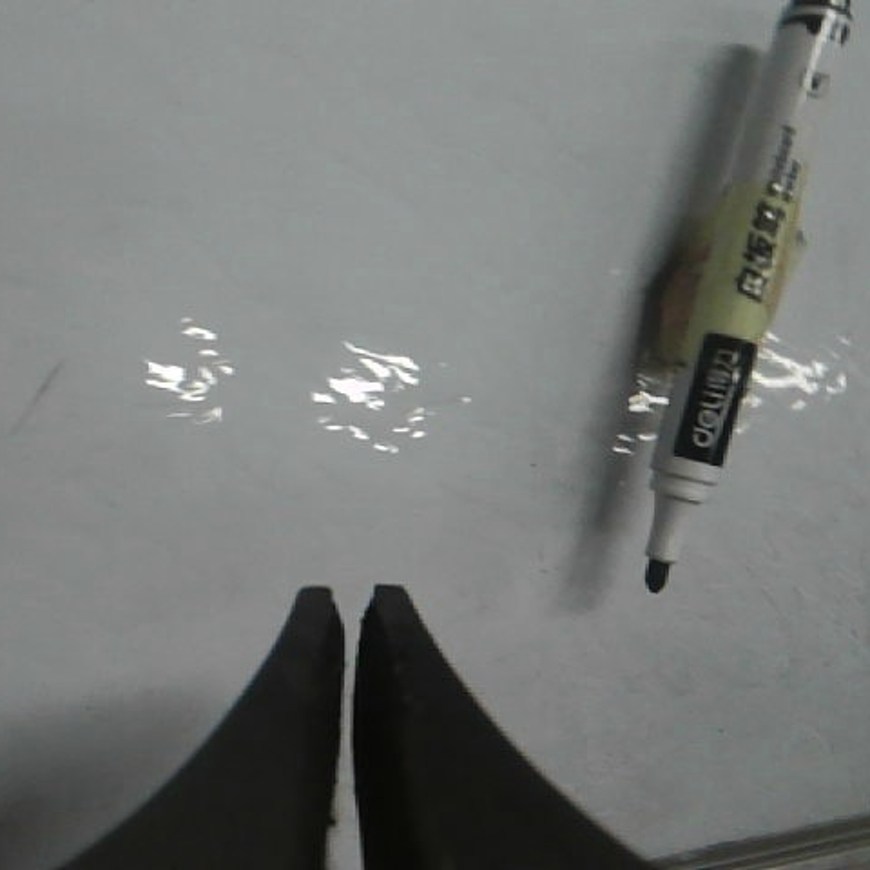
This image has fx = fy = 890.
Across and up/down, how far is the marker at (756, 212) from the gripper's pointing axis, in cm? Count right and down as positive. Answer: (9.1, -4.0)
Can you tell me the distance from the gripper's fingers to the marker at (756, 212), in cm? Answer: 14.3
